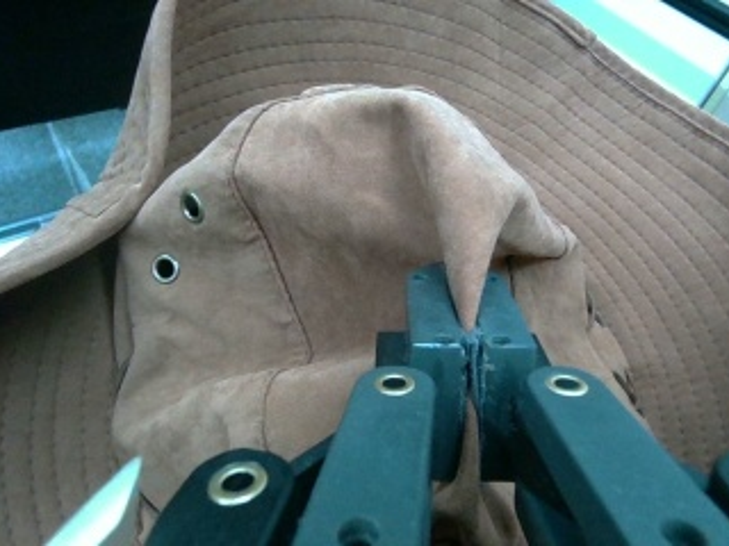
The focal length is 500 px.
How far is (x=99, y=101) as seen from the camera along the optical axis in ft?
4.82

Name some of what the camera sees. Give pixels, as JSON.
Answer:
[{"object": "brown brimmed hat", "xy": [381, 192]}]

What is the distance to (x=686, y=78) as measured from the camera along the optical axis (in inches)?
48.81

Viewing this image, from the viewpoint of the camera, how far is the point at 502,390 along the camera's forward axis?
81mm

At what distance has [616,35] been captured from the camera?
4.359ft

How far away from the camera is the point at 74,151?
1.52 m

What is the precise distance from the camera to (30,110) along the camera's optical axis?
1.40 meters

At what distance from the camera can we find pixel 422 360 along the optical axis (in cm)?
8.3

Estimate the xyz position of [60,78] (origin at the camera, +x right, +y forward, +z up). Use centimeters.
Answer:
(-78.9, 135.5, 50.9)

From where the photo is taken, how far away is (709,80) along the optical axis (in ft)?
3.94
